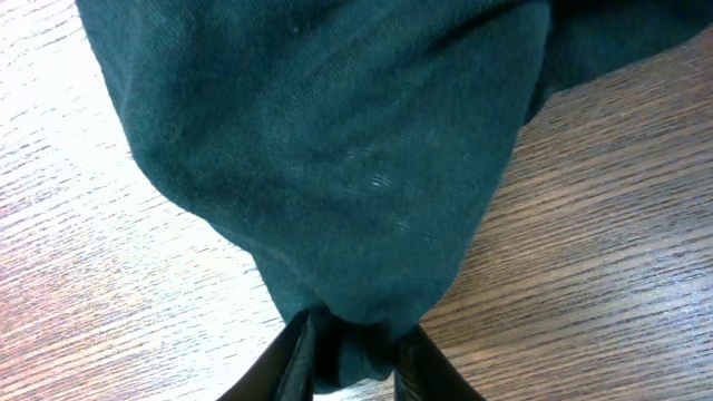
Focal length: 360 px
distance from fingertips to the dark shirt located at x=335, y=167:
4.4 cm
